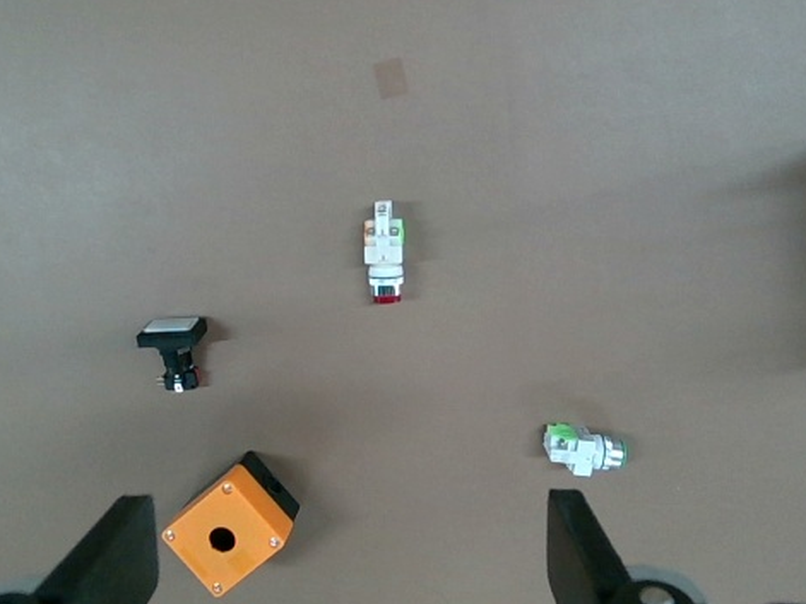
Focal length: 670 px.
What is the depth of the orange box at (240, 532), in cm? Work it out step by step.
Real span ≈ 7.5 cm
Edges: (204, 491), (266, 562)
Span in the image = sqrt((266 - 204)^2 + (562 - 491)^2) = 94 px
Distance = focal length * real span / span in the image = 670 * 7.5 / 94 = 53.5 cm
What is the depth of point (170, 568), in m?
0.602
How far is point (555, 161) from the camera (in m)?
0.541
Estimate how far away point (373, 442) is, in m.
0.576
